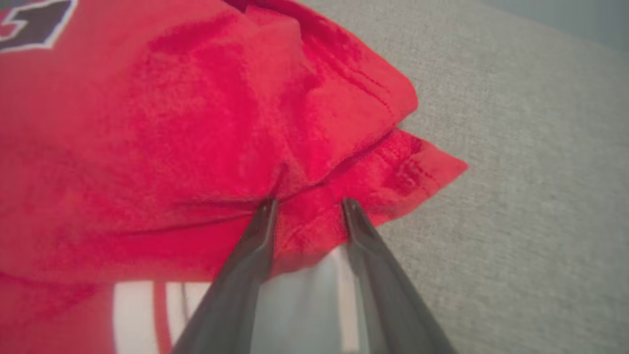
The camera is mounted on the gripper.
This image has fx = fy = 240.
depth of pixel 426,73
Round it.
13 cm
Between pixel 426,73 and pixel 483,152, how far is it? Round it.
5 cm
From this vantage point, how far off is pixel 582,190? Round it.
11 cm
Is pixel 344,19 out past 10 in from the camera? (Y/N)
N
